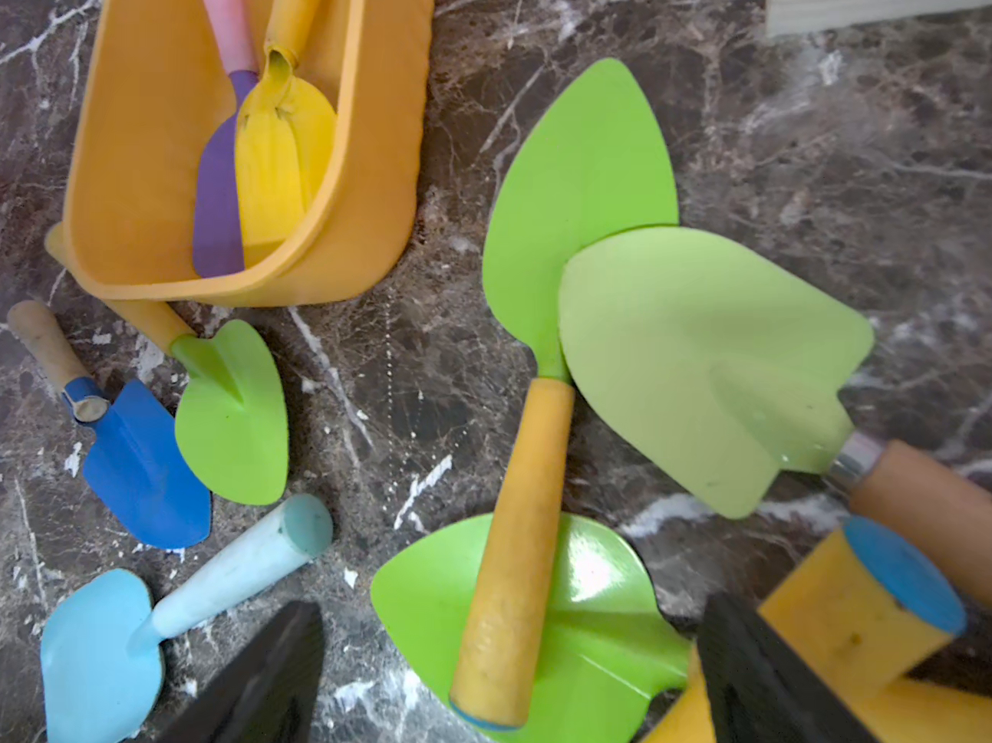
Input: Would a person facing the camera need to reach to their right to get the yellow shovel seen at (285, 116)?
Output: Yes
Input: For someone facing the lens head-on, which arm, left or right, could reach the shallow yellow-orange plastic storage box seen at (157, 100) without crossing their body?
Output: Right
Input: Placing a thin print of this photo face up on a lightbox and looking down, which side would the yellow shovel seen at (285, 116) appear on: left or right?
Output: Left
